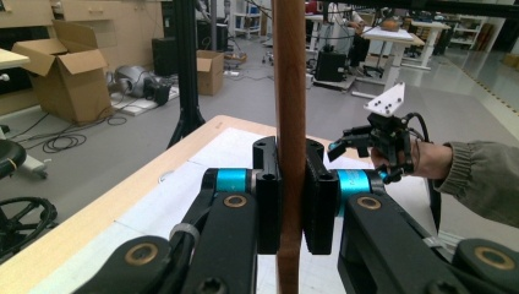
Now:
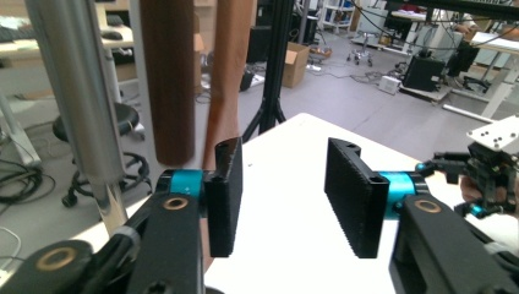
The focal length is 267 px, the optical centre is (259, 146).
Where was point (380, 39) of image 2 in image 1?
hidden
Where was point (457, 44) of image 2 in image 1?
[352, 38]
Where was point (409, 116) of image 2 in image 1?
[326, 106]
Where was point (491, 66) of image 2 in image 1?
[381, 55]
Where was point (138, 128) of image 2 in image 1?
[35, 165]
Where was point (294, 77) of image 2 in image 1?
[213, 85]
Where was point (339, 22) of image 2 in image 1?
[250, 28]
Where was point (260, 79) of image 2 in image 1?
[177, 90]
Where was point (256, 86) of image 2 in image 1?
[175, 98]
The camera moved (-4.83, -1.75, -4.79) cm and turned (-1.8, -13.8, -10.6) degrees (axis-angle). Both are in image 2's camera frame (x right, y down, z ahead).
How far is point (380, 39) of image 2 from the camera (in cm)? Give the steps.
Match in image 1: hidden, so can't triangulate
Estimated depth ≈ 513.9 cm
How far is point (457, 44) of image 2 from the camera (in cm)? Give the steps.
Match in image 1: (352, 38)
Lens distortion: small
Corrected for the turn = (352, 38) rotated by (1.8, 13.8, 10.6) degrees = (457, 41)
Parallax in y = 41 − 44 = -3 px, too small to triangulate
Estimated depth ≈ 288.4 cm
